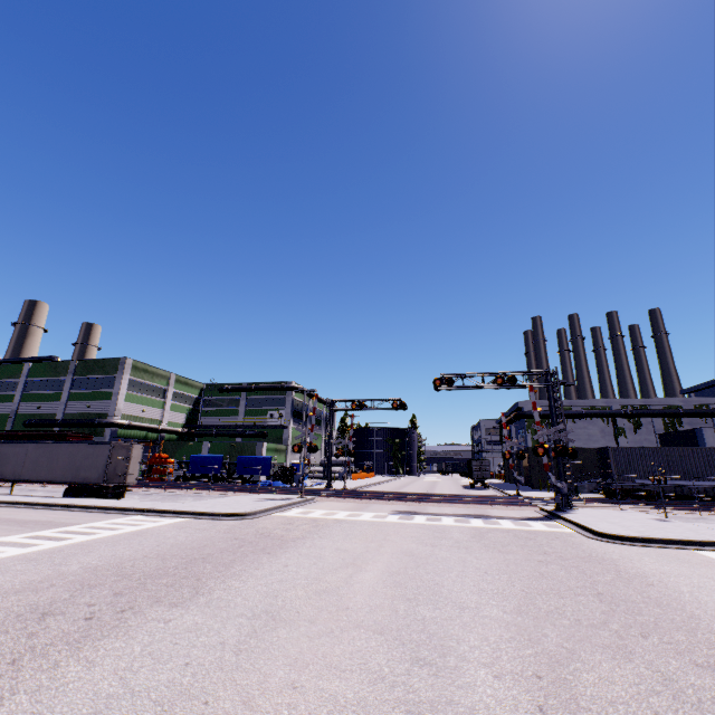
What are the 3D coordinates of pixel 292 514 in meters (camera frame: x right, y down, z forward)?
(-3.50, 8.40, 19.14)

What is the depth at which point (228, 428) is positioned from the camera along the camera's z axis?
5725cm

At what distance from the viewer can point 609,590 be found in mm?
8148

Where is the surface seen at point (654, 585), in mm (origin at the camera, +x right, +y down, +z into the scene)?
(7078, 5452, 8531)

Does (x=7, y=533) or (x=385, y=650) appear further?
(x=7, y=533)

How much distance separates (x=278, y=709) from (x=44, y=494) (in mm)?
35383

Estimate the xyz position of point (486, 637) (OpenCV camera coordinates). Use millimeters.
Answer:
(2081, 4513, 5766)

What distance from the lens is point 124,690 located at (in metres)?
4.23

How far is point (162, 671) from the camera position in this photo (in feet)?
15.2

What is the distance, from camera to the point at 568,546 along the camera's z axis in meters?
12.6

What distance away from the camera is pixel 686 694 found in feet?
14.4

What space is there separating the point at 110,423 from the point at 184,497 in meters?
22.8

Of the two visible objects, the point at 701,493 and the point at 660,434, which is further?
the point at 660,434

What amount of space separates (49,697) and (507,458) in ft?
113

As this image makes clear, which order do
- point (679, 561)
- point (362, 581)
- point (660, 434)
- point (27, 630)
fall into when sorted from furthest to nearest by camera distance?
point (660, 434) → point (679, 561) → point (362, 581) → point (27, 630)

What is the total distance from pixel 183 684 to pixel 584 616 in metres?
6.84

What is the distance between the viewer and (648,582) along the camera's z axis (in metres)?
8.78

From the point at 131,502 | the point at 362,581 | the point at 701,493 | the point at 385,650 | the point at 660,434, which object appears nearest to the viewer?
the point at 385,650

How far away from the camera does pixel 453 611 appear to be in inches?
266

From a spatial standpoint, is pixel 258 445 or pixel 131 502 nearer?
pixel 131 502

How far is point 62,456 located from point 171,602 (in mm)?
24820

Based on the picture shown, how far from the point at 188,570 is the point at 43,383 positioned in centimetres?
5471

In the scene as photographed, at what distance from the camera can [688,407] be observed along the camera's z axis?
4206 cm
